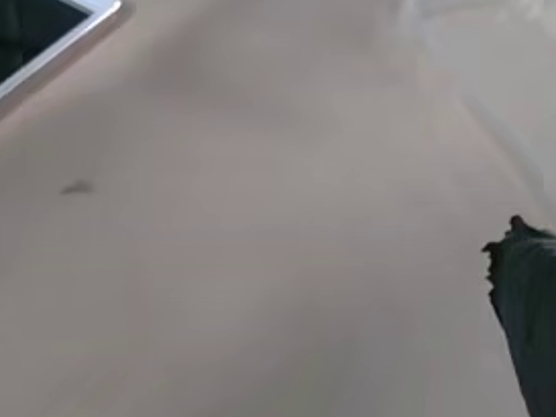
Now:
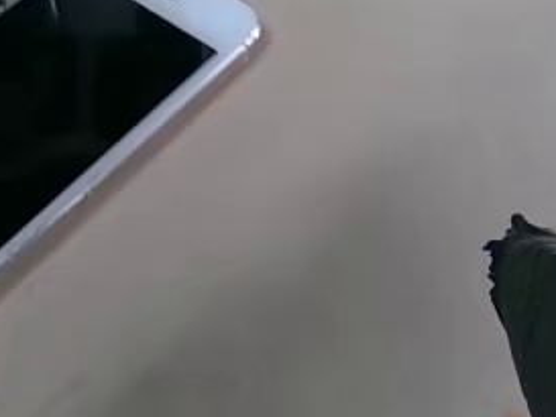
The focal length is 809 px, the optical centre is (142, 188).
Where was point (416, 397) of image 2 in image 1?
out of view
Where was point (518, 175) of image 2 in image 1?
[380, 359]
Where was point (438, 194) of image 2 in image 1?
[307, 373]
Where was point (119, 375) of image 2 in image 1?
out of view
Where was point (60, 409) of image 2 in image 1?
out of view
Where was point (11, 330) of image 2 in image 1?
out of view
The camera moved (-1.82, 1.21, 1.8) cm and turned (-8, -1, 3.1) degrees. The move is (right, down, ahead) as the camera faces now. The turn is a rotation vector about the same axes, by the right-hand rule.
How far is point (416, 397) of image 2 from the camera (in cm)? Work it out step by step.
Same point in image 1: out of view, so can't triangulate
Depth ≈ 13.8 cm
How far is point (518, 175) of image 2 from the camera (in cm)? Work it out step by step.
Same point in image 1: (380, 359)
Lens distortion: small
Without the rotation = (380, 359) rotated by (8, 1, -3.1) degrees = (397, 231)
Parallax in x = 397 - 518 = -121 px
Pixels from centre = 397 - 142 = 255 px
Depth = (focal length * move right - pixels from centre * move ahead) / parallax = (809 * (-1.82) - 255 * 1.8) / (-121) = (-1472.38 - 459) / (-121) = -1931.38 / (-121) = 16.0 cm
